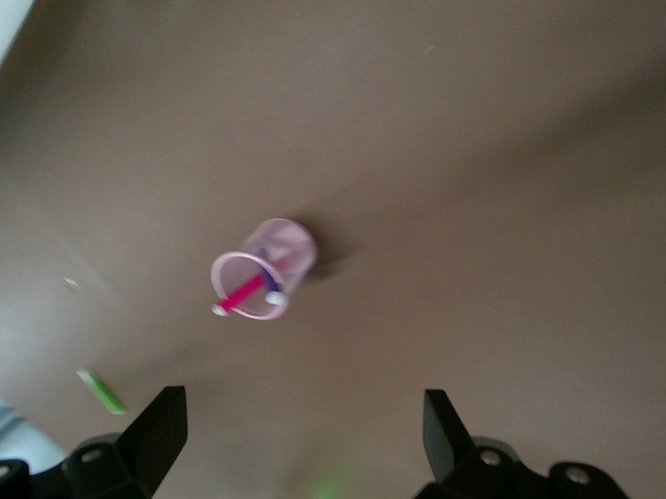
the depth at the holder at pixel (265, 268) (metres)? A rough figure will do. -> 0.44
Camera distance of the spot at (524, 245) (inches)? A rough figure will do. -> 17
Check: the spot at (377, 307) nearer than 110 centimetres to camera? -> yep
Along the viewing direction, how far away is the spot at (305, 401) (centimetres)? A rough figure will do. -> 68
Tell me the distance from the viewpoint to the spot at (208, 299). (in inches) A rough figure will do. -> 25
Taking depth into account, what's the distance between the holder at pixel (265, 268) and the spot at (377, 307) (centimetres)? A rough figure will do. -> 17
